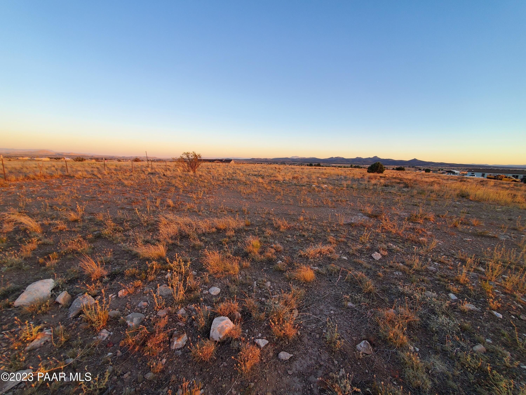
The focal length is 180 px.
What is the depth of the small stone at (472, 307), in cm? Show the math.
Edge pixels: (462, 307), (480, 309)
Physical size ≈ 28.5 cm
Size in the image = √((480 - 462)² + (309 - 307)²) = 18 px
Distance = focal length · physical size / size in the image = 180 · 28.5 / 18 = 285.0 cm
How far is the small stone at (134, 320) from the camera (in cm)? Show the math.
Edge pixels: (125, 318), (144, 318)
Physical size ≈ 26.4 cm
Size in the image = 144 - 125 = 19 px
Distance = focal length · physical size / size in the image = 180 · 26.4 / 19 = 250.1 cm
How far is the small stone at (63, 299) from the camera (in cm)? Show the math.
Edge pixels: (66, 291), (59, 304)
Physical size ≈ 22.5 cm
Size in the image = √((66 - 59)² + (304 - 291)²) = 15 px
Distance = focal length · physical size / size in the image = 180 · 22.5 / 15 = 270.0 cm
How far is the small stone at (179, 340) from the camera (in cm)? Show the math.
Edge pixels: (177, 331), (177, 349)
Physical size ≈ 22.7 cm
Size in the image = 349 - 331 = 18 px
Distance = focal length · physical size / size in the image = 180 · 22.7 / 18 = 227.0 cm
